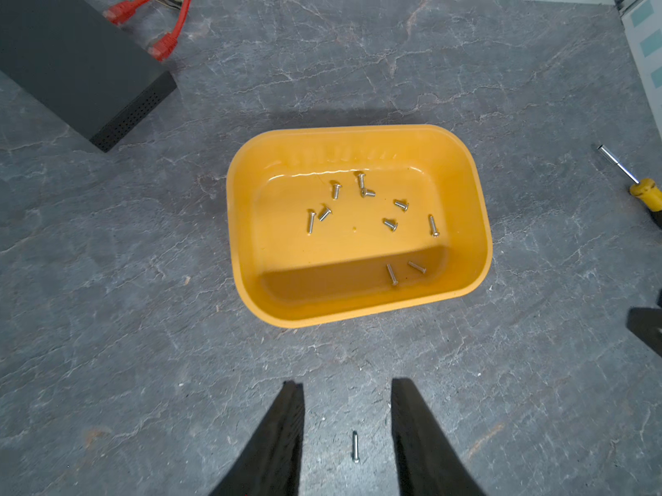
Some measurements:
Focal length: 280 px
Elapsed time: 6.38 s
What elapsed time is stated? The stated elapsed time is 6.38 s.
Straight-line distance, the flat black box at column 54, row 64 to the surface at column 507, row 166? From the flat black box at column 54, row 64 to the surface at column 507, row 166 it is 20.2 inches.
which one is more distant the surface at column 100, row 323 or the surface at column 500, row 447 Between the surface at column 100, row 323 and the surface at column 500, row 447, the more distant from the lens is the surface at column 500, row 447.
Let me know the depth of the flat black box at column 54, row 64. The picture puts the flat black box at column 54, row 64 at a depth of 10.5 inches.
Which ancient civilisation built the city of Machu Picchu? Machu Picchu was built by the Inca civilisation.
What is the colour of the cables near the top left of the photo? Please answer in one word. Red
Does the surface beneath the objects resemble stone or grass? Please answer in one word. Stone
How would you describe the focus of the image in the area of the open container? Reasonably sharp and clear
